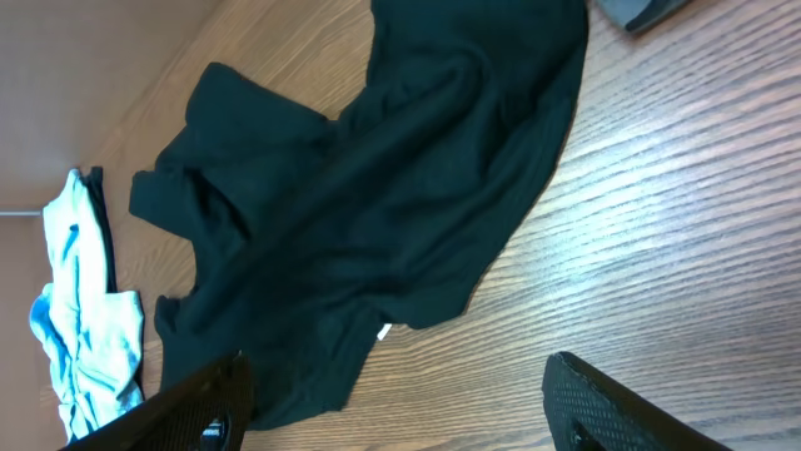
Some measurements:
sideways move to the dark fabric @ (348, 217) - left 4.4 cm
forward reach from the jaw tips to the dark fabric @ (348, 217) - 25.5 cm
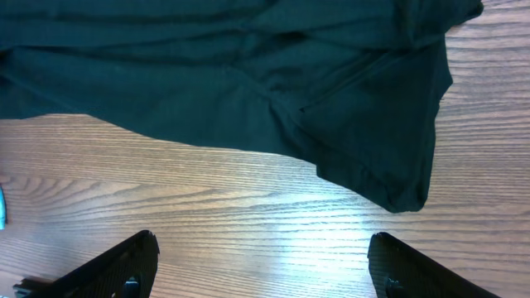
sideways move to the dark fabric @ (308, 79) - right 4.2 cm
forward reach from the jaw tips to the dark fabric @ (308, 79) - 18.4 cm
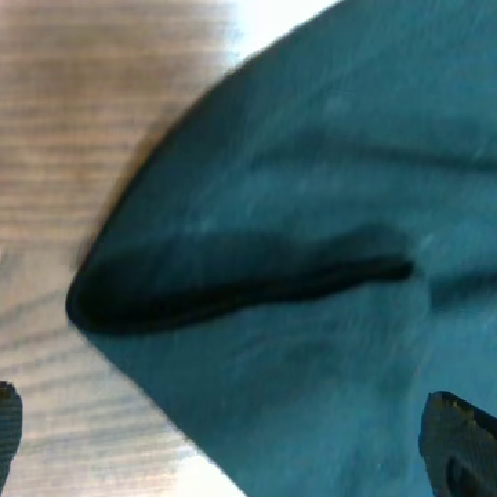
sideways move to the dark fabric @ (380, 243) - right 4.9 cm
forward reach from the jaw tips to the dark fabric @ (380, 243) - 5.4 cm
